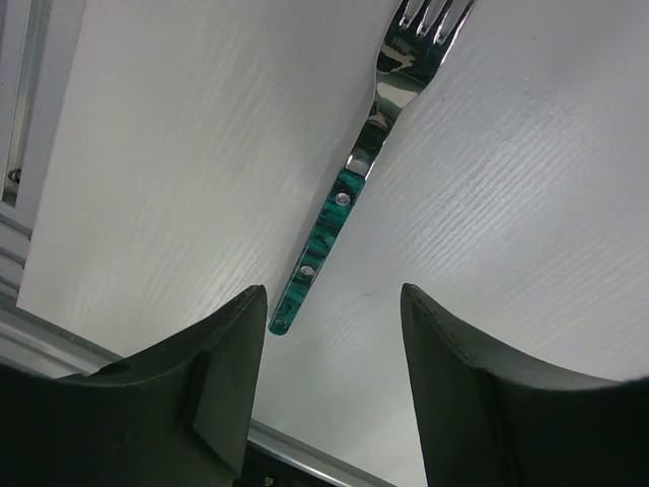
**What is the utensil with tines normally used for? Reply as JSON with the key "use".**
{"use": "eating food"}

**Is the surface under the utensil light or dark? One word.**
Light

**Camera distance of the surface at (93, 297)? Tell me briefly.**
Roughly 252 mm.

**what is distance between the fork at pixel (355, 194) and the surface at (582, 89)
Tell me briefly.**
About 95 mm, straight-line.

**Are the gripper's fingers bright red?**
No, they're black.

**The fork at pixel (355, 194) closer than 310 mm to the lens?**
Yep.

